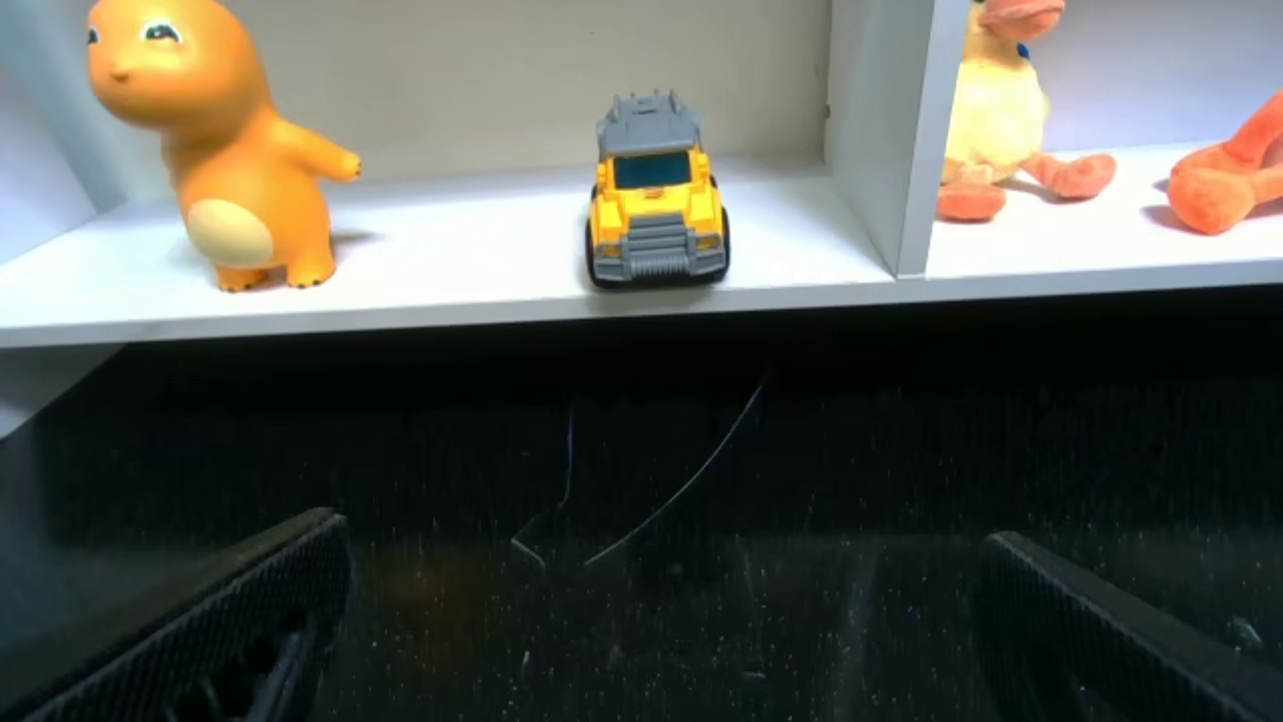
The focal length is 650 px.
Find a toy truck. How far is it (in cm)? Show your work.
Position in the image: (656, 233)
Edges: (647, 97), (660, 283)
Size in pixels = √((660 - 647)² + (283 - 97)²) = 186 px
Actual size ≈ 8.3 cm
Depth = focal length · actual size / size in pixels = 650 · 8.3 / 186 = 29.0 cm
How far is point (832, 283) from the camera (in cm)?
28.6
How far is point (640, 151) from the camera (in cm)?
27.1
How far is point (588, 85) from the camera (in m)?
0.428
